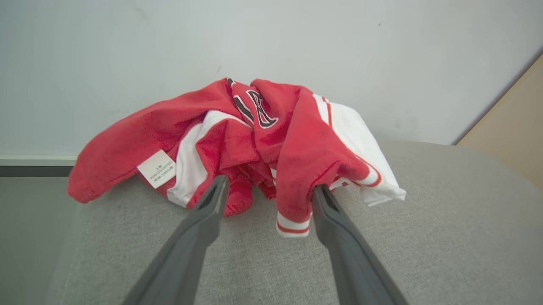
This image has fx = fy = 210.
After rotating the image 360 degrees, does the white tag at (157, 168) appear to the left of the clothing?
yes
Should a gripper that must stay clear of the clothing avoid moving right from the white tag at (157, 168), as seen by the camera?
yes
